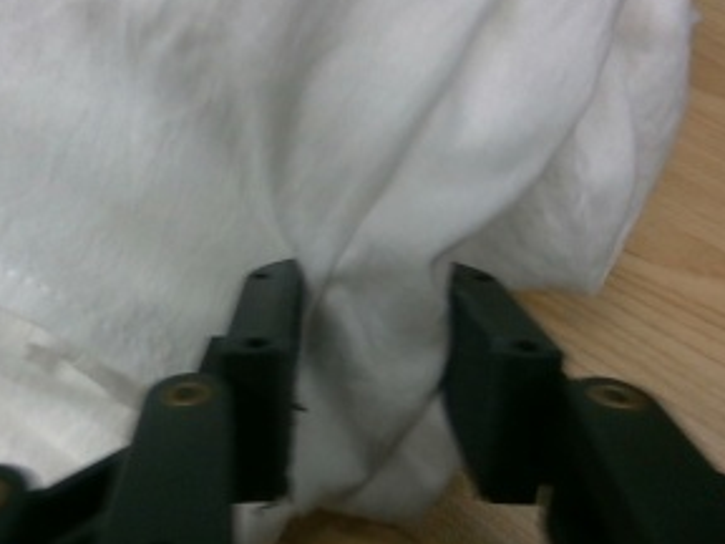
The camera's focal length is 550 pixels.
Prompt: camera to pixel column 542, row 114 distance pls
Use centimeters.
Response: Roughly 10.4 centimeters from the viewpoint.

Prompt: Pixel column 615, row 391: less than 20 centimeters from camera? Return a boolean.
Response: True

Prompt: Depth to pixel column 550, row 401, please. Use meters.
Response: Somewhere near 0.074 meters.

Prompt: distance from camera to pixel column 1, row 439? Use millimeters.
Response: 93 millimeters or so.

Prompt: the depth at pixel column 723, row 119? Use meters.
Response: It's roughly 0.163 meters from the lens.

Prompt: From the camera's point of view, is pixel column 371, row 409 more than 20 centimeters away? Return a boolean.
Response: False

